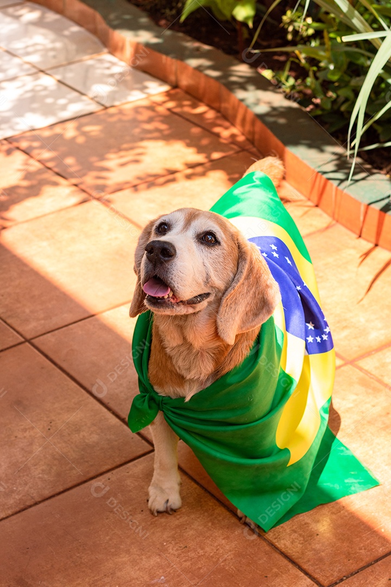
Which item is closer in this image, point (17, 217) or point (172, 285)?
point (172, 285)

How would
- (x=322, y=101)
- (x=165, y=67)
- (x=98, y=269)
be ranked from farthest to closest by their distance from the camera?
1. (x=165, y=67)
2. (x=322, y=101)
3. (x=98, y=269)

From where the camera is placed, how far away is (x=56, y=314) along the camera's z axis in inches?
200

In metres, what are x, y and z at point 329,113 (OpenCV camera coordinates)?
(1.31, -1.75, 6.90)

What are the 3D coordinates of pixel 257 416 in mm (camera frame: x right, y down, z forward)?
(301, 594, 3432)

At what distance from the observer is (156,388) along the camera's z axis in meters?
3.54

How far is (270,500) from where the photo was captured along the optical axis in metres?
3.64

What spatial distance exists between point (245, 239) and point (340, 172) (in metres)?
3.21

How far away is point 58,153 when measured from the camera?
706cm

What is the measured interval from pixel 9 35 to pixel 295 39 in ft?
13.1

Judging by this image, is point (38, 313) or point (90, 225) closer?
point (38, 313)

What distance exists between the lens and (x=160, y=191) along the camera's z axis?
6488 millimetres

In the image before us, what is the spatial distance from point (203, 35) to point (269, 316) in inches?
259

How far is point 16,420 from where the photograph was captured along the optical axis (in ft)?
13.9

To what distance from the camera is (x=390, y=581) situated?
334cm

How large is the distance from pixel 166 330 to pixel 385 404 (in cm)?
176

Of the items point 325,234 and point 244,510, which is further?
point 325,234

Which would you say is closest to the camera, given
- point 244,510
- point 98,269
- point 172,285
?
point 172,285

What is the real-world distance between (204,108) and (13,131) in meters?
2.09

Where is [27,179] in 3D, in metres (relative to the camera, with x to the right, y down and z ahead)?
(-1.57, -1.07, 6.65)

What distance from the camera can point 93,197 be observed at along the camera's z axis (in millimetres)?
6395

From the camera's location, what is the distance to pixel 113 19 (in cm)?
916

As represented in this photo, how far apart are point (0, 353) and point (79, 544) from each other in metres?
1.66
